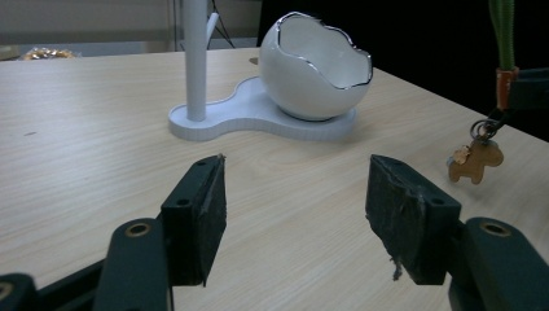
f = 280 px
> Is the white bowl seen at (306,80)'s width under 50mm? Return a boolean.
False
> Next: the small gold animal charm seen at (479,156) or the white stand seen at (249,112), which is closer to the camera?
The small gold animal charm.
